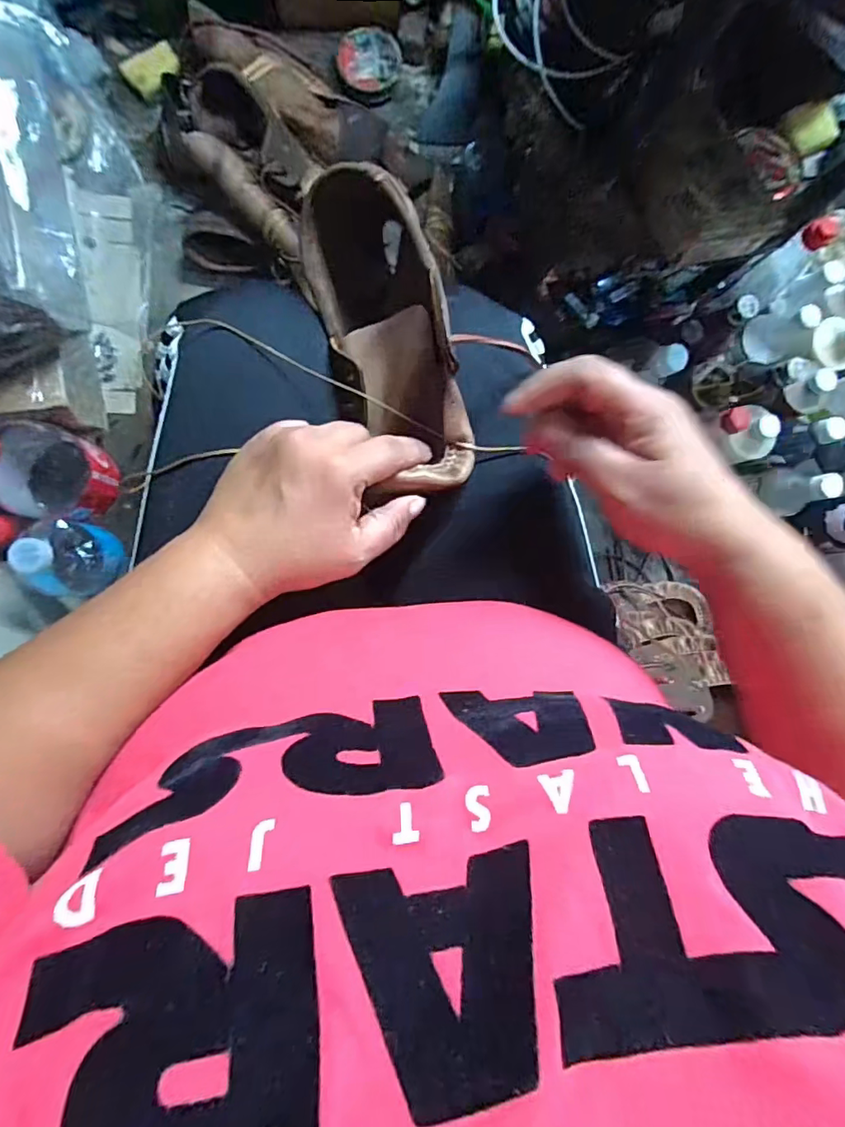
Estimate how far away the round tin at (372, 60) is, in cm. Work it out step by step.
Edge pixels: (369, 27), (369, 101)
Physical size across the view ≈ 10.5 cm
Apparent size = 101 - 27 = 74 px
Focal length ≈ 530 px
Distance from the camera = focal length · physical size / apparent size = 530 · 10.5 / 74 = 75.2 cm
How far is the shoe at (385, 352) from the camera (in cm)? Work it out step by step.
Edge pixels: (343, 162), (435, 493)
Physical size across the view ≈ 21.9 cm
Apparent size = √((435 - 343)² + (493 - 162)²) = 344 px
Distance from the camera = focal length · physical size / apparent size = 530 · 21.9 / 344 = 33.7 cm
